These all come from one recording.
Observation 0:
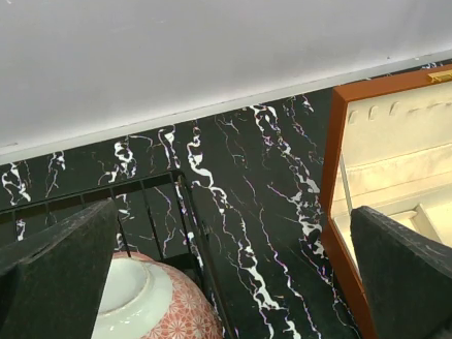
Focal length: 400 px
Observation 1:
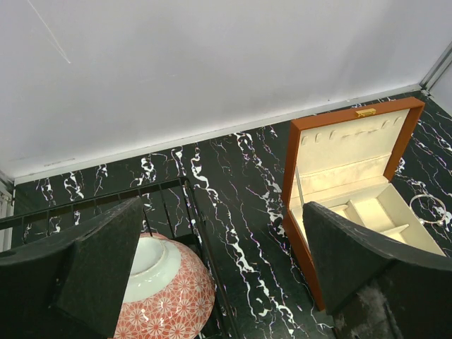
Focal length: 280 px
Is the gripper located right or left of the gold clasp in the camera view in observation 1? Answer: left
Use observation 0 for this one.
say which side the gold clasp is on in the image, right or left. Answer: right
